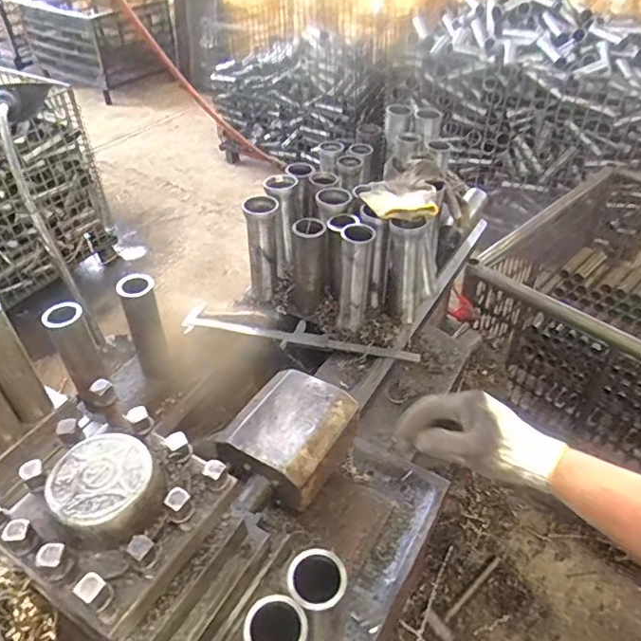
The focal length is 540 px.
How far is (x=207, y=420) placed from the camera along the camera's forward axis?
881 millimetres

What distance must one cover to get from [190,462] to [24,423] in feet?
0.978

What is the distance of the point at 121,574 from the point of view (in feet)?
1.358

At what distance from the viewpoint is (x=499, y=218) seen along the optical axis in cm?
231.9

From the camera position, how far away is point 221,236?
2827 mm

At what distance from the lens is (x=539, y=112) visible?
1.936m

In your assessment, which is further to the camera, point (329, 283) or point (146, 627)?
point (329, 283)

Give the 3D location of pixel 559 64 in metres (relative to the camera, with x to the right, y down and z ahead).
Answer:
(0.924, -0.990, 2.090)

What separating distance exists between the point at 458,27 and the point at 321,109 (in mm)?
737

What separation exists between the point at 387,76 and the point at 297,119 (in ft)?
1.563

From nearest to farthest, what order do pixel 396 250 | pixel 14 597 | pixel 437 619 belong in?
pixel 14 597 < pixel 396 250 < pixel 437 619

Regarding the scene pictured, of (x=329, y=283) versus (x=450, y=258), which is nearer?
(x=329, y=283)

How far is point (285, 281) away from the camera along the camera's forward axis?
38.13 inches

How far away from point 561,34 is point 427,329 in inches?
69.69

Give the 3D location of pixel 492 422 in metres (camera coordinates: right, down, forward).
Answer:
(0.161, 0.095, 0.508)

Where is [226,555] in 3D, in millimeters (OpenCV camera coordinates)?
(-92, 228, 523)

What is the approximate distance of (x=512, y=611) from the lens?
4.486 ft

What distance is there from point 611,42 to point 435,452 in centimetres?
224.0

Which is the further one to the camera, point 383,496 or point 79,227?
point 79,227

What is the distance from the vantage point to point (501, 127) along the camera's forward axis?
6.550ft

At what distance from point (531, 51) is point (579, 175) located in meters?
0.536

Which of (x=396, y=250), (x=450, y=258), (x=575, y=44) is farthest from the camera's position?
(x=575, y=44)

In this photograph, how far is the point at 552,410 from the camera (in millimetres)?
1622
